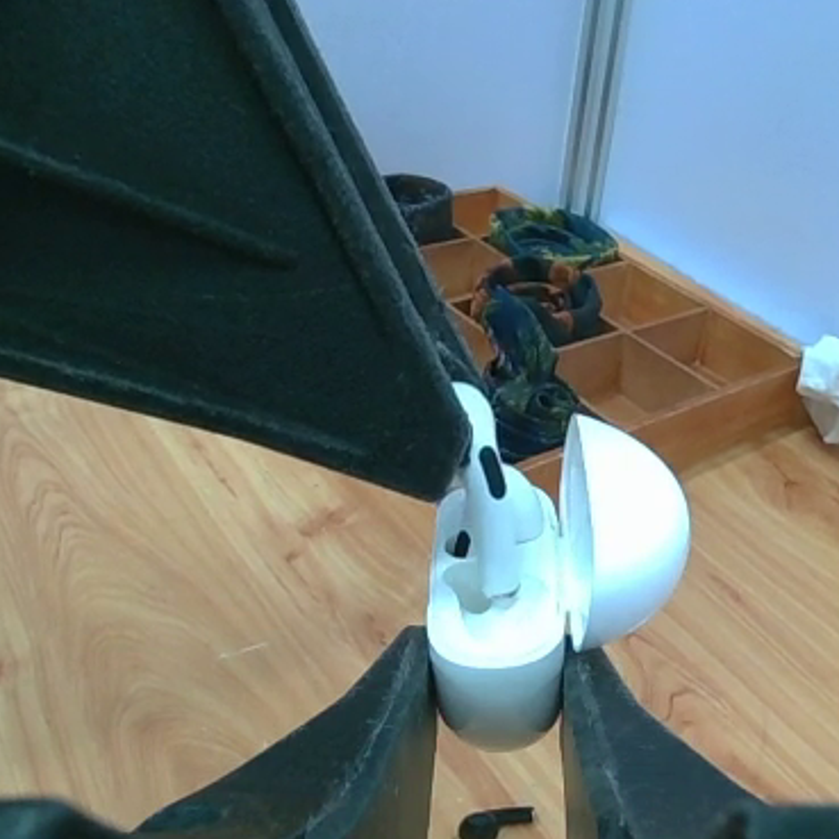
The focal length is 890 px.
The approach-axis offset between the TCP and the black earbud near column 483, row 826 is 5.2 centimetres.
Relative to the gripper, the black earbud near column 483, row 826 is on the left.
